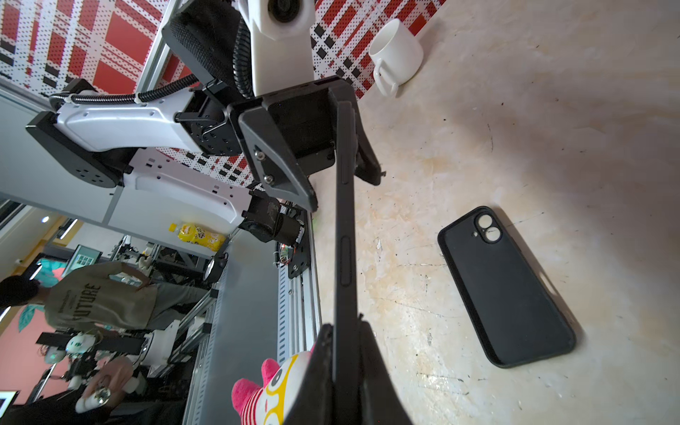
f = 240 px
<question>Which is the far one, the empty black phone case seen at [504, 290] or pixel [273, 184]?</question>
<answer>empty black phone case seen at [504, 290]</answer>
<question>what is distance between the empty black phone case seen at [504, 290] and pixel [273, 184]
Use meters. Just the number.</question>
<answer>0.250</answer>
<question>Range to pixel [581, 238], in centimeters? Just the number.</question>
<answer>22.2</answer>
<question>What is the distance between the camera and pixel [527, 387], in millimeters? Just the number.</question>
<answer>209</answer>
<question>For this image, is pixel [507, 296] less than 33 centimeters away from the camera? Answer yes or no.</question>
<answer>Yes.</answer>
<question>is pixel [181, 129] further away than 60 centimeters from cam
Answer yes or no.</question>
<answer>No.</answer>
